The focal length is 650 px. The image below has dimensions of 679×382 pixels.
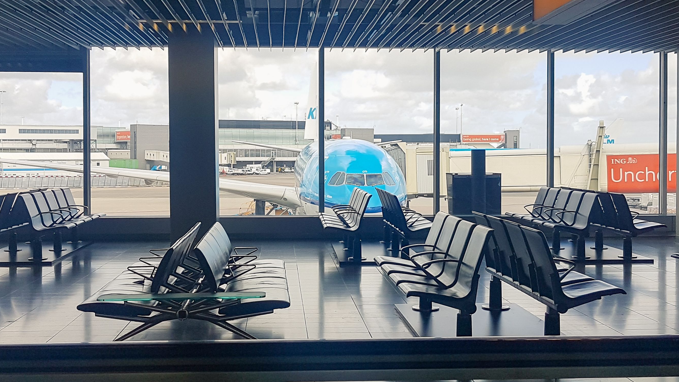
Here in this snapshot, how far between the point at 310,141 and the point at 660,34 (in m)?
5.78

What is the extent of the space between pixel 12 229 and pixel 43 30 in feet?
9.41

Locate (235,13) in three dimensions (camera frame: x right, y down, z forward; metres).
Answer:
(-1.32, -2.26, 8.16)

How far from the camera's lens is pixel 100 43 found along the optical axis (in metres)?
10.1

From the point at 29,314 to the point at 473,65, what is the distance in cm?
807

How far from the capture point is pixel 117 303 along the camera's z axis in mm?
4490

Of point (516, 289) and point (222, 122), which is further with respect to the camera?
point (222, 122)

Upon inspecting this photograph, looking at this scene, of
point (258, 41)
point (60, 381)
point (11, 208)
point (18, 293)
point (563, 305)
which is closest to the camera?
point (60, 381)

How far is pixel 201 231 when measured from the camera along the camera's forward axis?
26.6ft

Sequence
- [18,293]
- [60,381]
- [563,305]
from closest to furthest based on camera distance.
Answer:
[60,381] < [563,305] < [18,293]

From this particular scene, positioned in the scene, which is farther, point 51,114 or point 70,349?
point 51,114

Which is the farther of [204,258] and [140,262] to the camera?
[140,262]

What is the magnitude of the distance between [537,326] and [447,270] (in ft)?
2.69

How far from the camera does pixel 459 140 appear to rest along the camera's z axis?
1116 cm

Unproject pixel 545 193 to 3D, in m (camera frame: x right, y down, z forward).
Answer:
(3.26, 0.04, 10.20)

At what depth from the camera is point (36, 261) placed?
8.10 metres

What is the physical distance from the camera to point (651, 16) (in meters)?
7.90

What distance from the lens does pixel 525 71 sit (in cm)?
1099

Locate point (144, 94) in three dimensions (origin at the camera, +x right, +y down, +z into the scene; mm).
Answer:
(-3112, -1543, 10292)

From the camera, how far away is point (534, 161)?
450 inches

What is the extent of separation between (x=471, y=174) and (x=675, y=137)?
369 centimetres

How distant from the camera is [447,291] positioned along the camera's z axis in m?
4.57

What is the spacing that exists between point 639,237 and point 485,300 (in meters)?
6.46
